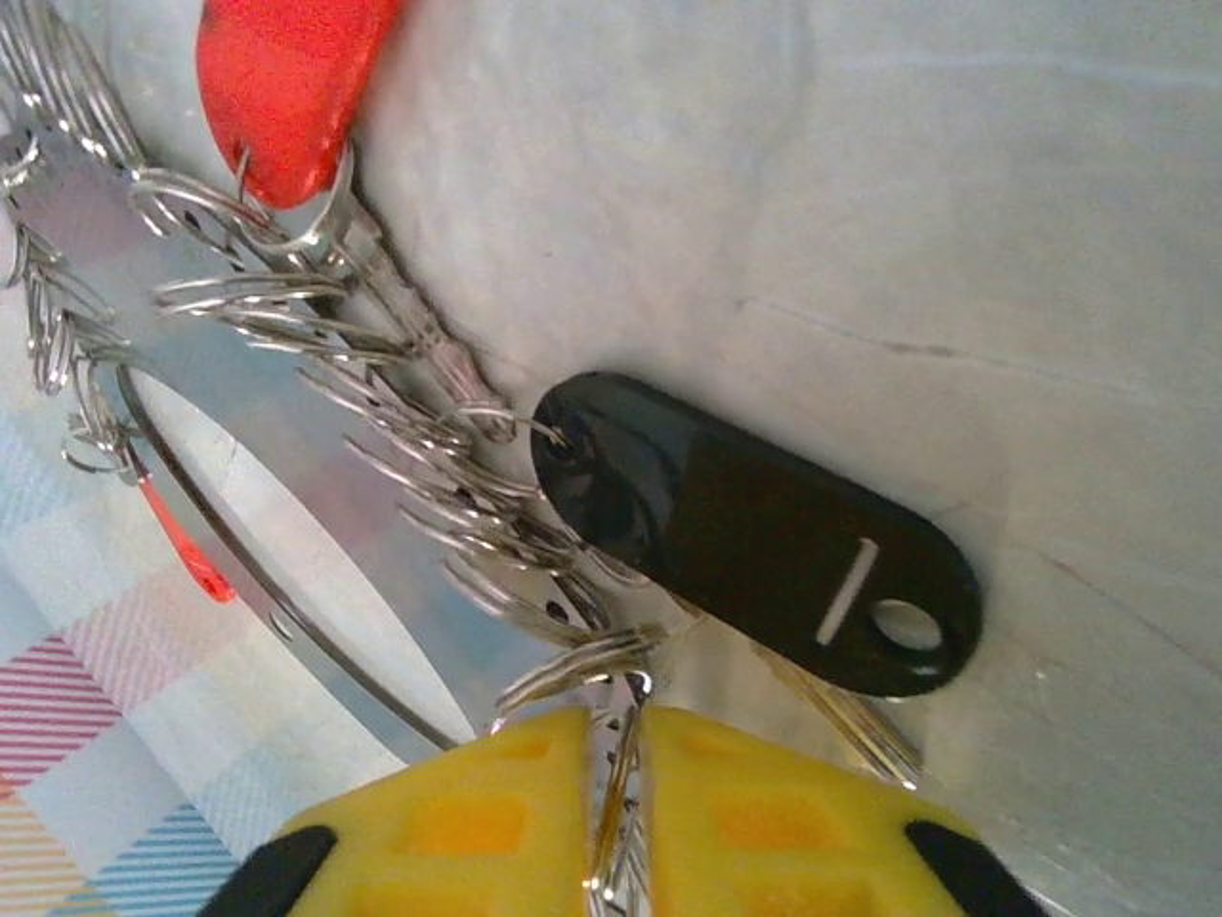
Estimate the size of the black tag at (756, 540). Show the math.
True size ≈ 4.3 cm
Edge pixels: (566, 445), (975, 649)
Size in pixels = √((975 - 566)² + (649 - 445)²) = 457 px
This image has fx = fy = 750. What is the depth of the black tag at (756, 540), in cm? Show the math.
Distance = focal length · true size / size in pixels = 750 · 4.3 / 457 = 7.1 cm
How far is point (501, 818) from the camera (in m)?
0.069
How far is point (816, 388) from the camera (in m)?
0.064
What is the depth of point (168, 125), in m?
0.105
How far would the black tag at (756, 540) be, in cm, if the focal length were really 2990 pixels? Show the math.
Distance = focal length · true size / size in pixels = 2990 · 4.3 / 457 = 28.1 cm
